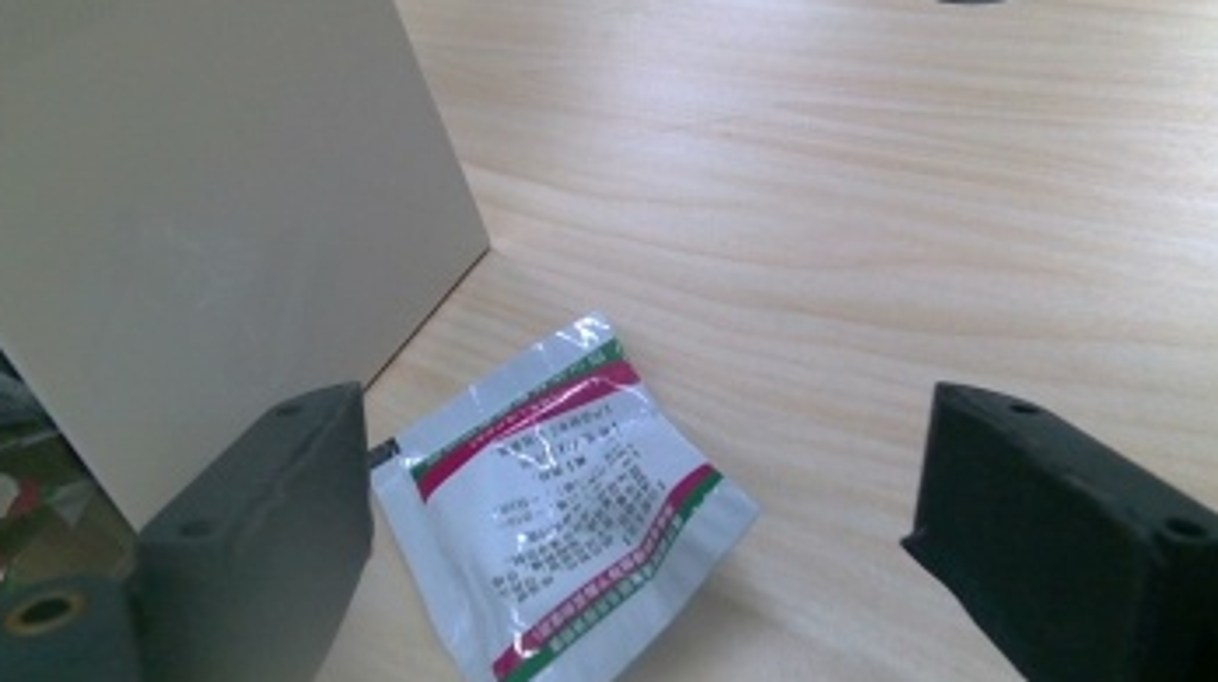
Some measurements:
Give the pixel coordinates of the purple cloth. I can't find the purple cloth in this picture.
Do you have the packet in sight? Yep
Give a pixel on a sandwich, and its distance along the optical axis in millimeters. I can't tell, because I don't see any sandwich.
